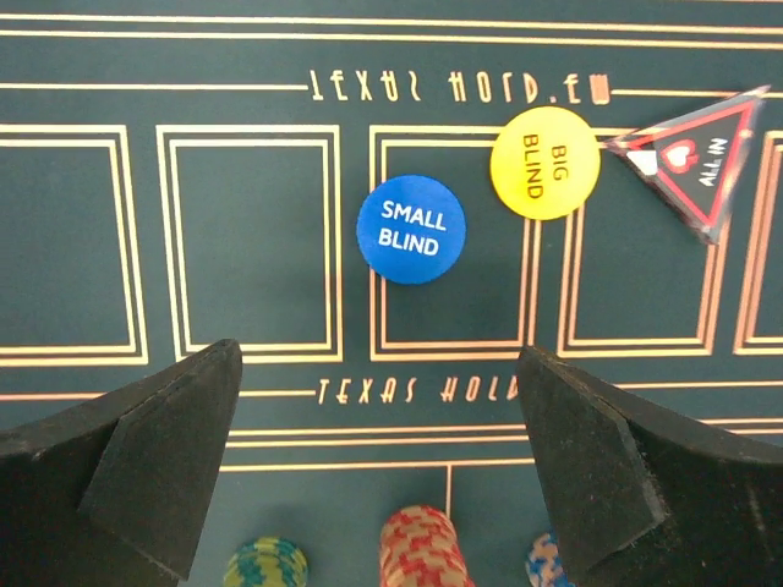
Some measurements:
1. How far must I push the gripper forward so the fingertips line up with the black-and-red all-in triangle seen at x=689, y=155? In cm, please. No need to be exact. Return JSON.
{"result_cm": 10}
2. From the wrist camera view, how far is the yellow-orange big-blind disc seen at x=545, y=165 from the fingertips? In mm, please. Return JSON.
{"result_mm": 122}
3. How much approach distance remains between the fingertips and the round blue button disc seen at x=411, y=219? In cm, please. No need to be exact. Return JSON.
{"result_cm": 8}
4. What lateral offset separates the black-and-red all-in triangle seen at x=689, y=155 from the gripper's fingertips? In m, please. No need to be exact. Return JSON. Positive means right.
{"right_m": 0.14}
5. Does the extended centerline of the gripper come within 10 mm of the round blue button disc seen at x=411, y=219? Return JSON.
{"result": false}
